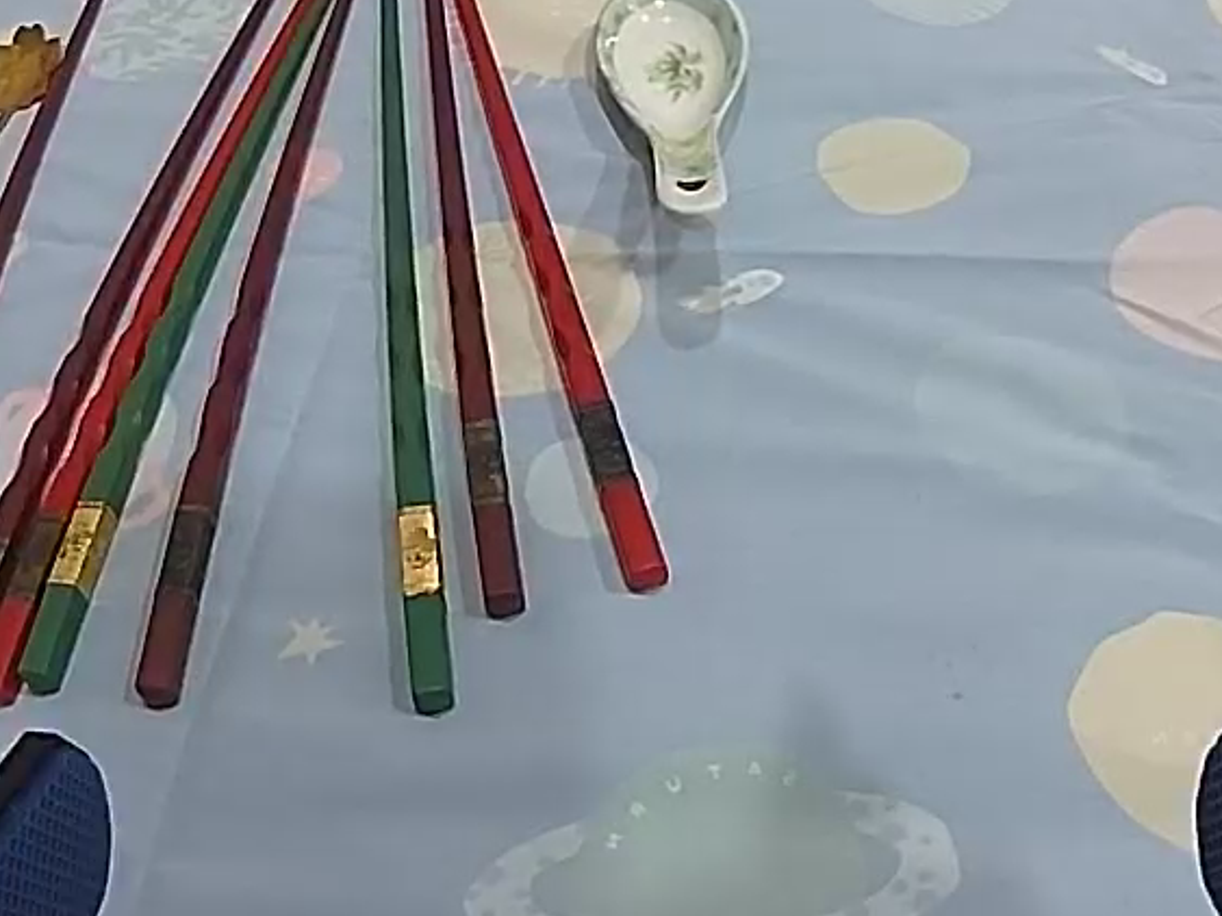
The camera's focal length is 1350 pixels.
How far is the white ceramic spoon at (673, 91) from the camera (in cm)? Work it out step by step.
Physical span ≈ 3.5 cm
Edges: (591, 79), (735, 101)
Apparent span = √((735 − 591)² + (101 − 79)²) = 146 px
Distance from the camera = focal length × physical span / apparent span = 1350 × 3.5 / 146 = 32.4 cm
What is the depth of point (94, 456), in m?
0.26
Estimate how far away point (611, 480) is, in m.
0.25
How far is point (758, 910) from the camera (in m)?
0.20
